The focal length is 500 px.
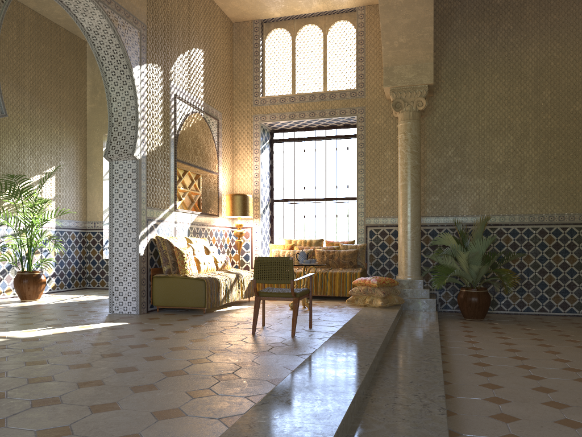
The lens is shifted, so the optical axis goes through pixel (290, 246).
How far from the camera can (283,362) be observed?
5.94 metres

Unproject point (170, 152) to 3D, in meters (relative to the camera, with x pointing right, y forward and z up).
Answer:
(-2.71, 11.33, 2.11)

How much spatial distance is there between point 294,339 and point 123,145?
550 centimetres

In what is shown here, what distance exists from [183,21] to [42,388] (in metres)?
9.74

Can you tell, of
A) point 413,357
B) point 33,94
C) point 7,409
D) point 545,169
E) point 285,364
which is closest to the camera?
point 7,409

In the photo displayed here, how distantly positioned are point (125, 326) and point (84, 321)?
1143 millimetres

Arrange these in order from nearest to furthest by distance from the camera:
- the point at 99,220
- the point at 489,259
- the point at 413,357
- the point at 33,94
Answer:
the point at 413,357
the point at 489,259
the point at 33,94
the point at 99,220

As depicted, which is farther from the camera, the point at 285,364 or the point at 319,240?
the point at 319,240

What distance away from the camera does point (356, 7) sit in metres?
13.9

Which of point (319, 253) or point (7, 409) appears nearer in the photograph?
point (7, 409)

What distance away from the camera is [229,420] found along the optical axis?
3.94 meters

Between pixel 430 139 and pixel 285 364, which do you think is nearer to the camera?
pixel 285 364

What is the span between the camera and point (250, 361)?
19.6 ft

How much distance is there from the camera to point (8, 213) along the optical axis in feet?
43.5

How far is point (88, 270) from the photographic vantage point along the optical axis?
639 inches

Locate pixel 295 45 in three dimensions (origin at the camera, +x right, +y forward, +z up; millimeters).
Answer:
(124, 14632, 5849)

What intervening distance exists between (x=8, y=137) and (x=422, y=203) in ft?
36.3

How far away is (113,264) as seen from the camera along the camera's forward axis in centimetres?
1022

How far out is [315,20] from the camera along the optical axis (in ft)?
47.5

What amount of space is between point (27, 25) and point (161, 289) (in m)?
9.08

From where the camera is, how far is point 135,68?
393 inches

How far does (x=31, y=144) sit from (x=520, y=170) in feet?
43.1

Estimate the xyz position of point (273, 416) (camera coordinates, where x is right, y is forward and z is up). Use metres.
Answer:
(-0.14, 4.04, -1.36)
